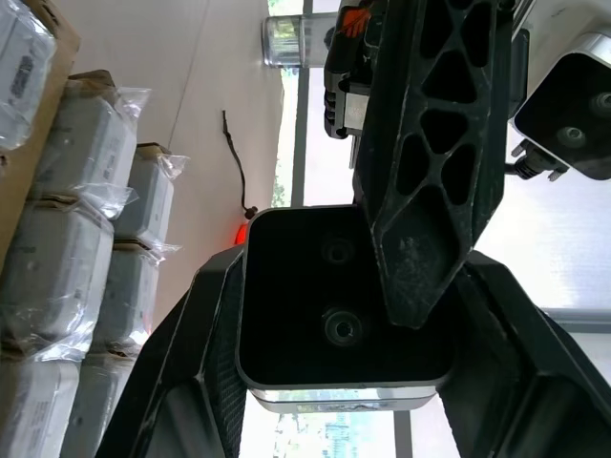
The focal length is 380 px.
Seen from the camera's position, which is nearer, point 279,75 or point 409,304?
point 409,304

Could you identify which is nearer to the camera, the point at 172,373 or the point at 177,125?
the point at 172,373

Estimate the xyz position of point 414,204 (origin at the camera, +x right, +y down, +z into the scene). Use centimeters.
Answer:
(2.1, -0.4, 6.9)

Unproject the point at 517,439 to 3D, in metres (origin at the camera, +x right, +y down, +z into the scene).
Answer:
(0.035, 0.034, 0.061)

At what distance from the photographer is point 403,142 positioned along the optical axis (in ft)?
0.207

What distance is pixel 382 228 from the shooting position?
0.074 meters

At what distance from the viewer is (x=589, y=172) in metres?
0.135

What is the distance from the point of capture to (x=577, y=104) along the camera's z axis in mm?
115

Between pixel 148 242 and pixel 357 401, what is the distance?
162mm

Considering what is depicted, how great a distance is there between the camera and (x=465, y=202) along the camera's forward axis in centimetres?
6.6

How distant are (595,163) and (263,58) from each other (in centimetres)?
62.2

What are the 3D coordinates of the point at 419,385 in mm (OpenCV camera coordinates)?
(23, 30, 72)

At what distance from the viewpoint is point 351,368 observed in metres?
0.075

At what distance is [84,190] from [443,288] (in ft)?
0.470

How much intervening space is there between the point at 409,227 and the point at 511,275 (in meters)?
0.020

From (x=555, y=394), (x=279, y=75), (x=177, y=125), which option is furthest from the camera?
(x=279, y=75)

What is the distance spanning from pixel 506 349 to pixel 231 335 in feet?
0.161

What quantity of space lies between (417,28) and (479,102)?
0.054ft

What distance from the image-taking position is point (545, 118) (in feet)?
0.400

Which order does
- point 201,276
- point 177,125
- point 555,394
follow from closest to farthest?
point 555,394, point 201,276, point 177,125

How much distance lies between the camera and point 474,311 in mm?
67

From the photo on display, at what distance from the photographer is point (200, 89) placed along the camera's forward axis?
38.1 centimetres

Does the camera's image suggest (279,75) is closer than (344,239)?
No
